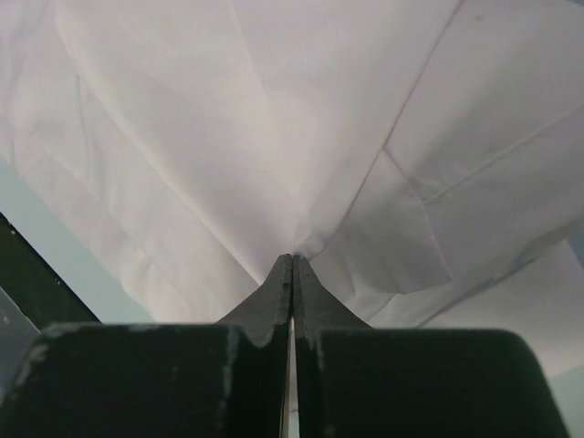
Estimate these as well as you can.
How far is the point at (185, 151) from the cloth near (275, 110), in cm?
Roughly 6.0 centimeters in a straight line.
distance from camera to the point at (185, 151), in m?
0.192 meters.
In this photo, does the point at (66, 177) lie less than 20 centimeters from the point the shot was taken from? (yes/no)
no
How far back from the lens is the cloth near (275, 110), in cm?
Its depth is about 16.1 centimeters.
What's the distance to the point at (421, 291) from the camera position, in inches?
About 6.1 inches from the camera.
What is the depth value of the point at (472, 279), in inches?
Around 5.6 inches.
